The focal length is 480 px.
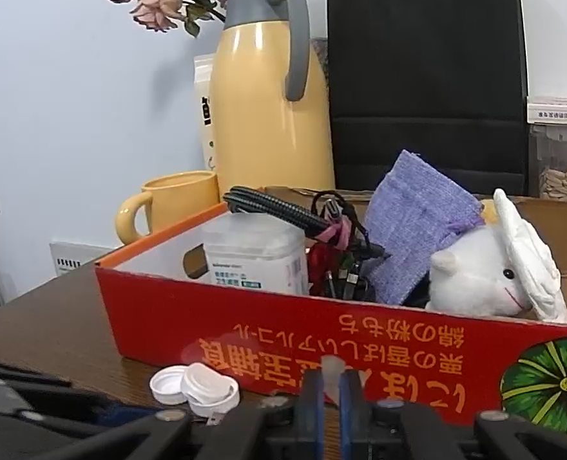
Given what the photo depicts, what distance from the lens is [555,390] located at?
0.584 ft

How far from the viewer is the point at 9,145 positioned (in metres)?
1.314

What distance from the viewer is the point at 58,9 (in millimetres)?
1032

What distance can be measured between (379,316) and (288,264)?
0.101 meters

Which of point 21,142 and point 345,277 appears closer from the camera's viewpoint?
point 345,277

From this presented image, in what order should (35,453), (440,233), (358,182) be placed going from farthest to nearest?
1. (358,182)
2. (440,233)
3. (35,453)

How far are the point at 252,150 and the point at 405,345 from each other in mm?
355

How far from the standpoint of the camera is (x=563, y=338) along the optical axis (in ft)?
0.556

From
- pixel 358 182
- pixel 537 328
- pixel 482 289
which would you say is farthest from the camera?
pixel 358 182

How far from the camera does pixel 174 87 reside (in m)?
0.900

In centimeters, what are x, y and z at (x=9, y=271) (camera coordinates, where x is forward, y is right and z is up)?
(154.5, -100.8, -13.0)

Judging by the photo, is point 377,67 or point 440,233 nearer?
point 440,233

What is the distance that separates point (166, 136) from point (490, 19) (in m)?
0.667

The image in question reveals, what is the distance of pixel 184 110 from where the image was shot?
90.4 cm

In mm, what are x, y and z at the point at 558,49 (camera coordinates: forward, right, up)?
(534, 361, 253)

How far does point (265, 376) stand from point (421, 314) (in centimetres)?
10.3

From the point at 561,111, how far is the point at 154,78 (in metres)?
0.764

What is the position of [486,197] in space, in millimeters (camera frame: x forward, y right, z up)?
(537, 242, 42)

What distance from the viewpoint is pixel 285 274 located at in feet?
0.989

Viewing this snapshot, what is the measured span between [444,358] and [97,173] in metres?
1.063

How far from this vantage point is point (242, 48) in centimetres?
50.5

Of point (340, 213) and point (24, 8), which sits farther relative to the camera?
point (24, 8)

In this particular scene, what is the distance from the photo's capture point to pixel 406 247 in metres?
0.310
